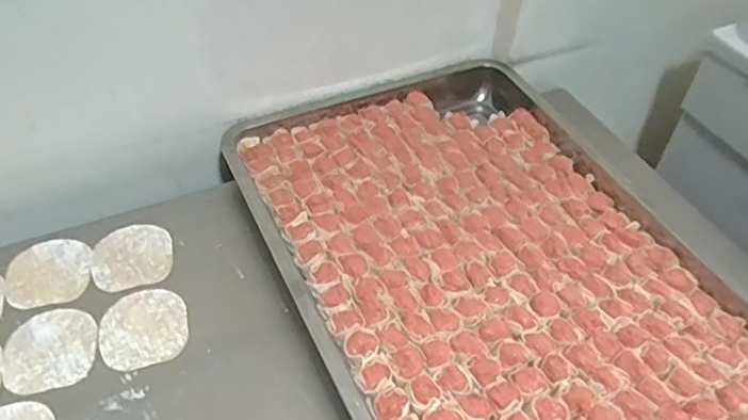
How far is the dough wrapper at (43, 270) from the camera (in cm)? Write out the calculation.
Endpoints: (5, 274), (90, 274)
True size ≈ 8.7 cm
Size in the image = 90 - 5 = 85 px
Focal length ≈ 640 px
Distance = focal length · true size / size in the image = 640 · 8.7 / 85 = 65.5 cm
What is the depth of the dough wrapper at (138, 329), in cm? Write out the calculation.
Endpoints: (98, 332), (189, 332)
True size ≈ 8.7 cm
Size in the image = 189 - 98 = 91 px
Distance = focal length · true size / size in the image = 640 · 8.7 / 91 = 61.2 cm
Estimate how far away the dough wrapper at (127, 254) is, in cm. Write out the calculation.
Endpoints: (92, 258), (174, 258)
True size ≈ 8.6 cm
Size in the image = 174 - 92 = 82 px
Distance = focal length · true size / size in the image = 640 · 8.6 / 82 = 67.1 cm
